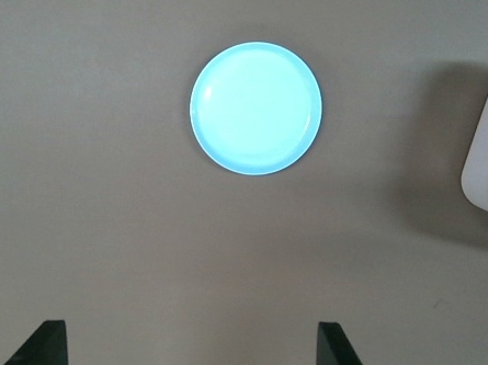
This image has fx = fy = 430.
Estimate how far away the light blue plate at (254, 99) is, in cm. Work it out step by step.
Real size ≈ 18.6 cm
Edges: (255, 42), (255, 174)
Size in pixels = 174 − 42 = 132 px
Distance from the camera = focal length × real size ÷ size in pixels = 430 × 18.6 ÷ 132 = 60.6 cm
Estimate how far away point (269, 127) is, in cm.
61.5
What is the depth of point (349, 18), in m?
0.594
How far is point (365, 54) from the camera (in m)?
0.601
